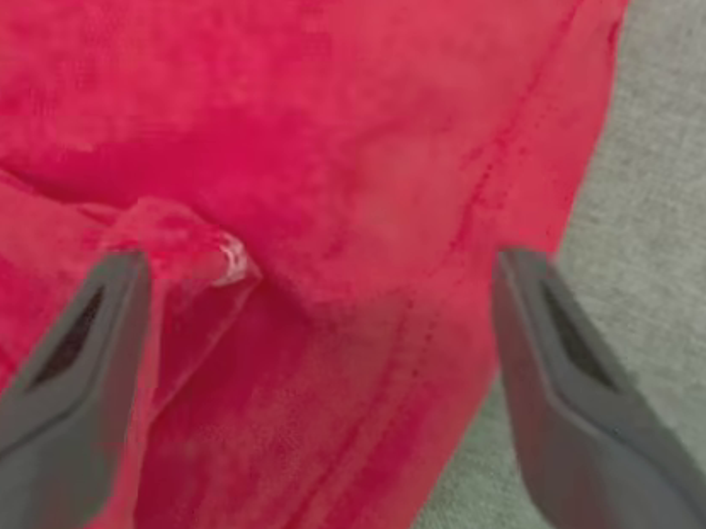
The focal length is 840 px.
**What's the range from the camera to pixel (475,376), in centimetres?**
About 15.0 cm

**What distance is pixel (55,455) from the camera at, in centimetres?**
About 7.9 cm

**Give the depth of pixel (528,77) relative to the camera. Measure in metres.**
About 0.155 m

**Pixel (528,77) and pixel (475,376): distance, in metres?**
About 0.055 m

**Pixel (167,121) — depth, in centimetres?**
About 14.7 cm

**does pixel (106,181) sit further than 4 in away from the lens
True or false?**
True

